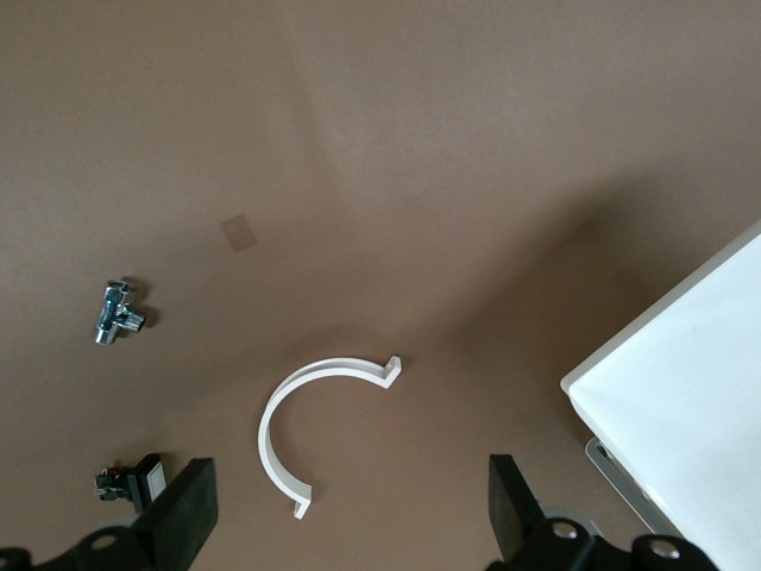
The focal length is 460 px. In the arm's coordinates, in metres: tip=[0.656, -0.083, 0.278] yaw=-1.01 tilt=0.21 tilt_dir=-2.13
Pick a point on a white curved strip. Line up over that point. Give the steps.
White curved strip: at (363, 369)
Going straight down, the gripper lands at: (345, 276)
Offset right in the picture ≈ 0.013 m
Offset up in the picture ≈ -0.092 m
Picture right, in the arm's axes = (cos(yaw), sin(yaw)) = (cos(-1.01), sin(-1.01)) = (0.532, -0.847)
Picture up, in the arm's axes = (-sin(yaw), cos(yaw)) = (0.847, 0.532)
Move = offset right × picture right + offset up × picture up = 0.013 × (0.532, -0.847) + (-0.092) × (0.847, 0.532) = (-0.071, -0.060) m
Target = tip + move = (0.656, -0.083) + (-0.071, -0.060) = (0.585, -0.143) m
Length of the move = √((-0.071)² + (-0.060)²) = 0.093 m
Lined up already (within 0.02 m)? 0.093 ≥ 0.02, so no
